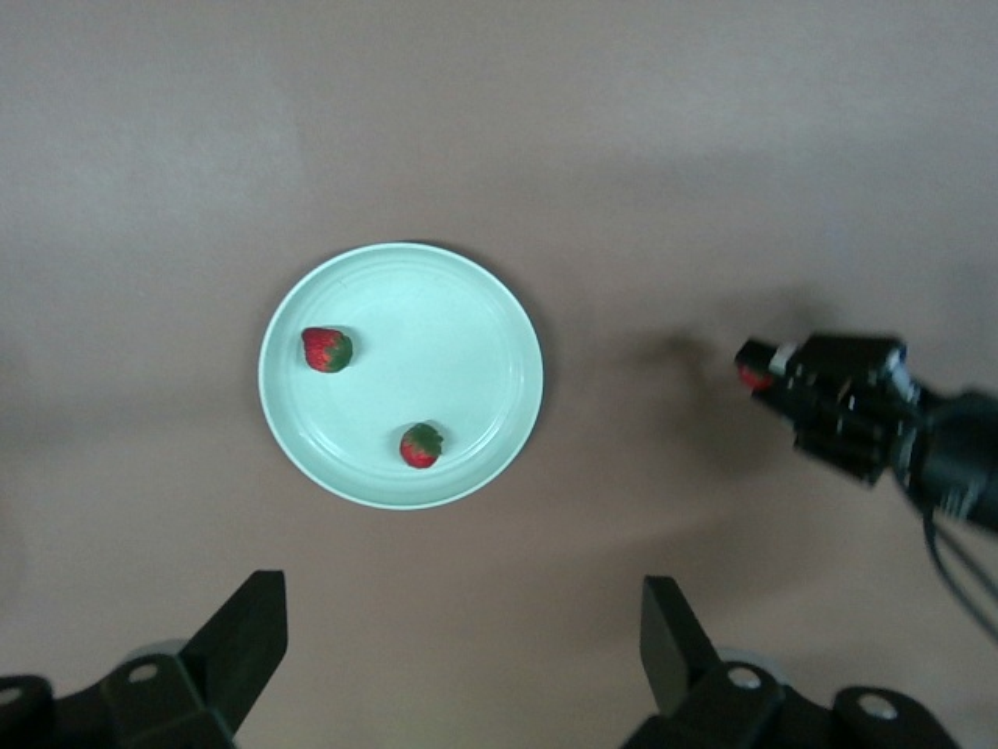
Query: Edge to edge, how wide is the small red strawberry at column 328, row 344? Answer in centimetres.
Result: I'd say 3 cm.
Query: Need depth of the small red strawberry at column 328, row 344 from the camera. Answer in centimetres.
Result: Estimated at 41 cm.
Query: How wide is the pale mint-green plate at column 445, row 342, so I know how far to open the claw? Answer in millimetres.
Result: Roughly 199 mm.
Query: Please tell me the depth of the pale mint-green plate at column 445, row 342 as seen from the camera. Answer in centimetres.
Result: 45 cm or so.
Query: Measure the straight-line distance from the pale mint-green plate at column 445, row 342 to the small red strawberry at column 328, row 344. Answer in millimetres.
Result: It's about 85 mm.
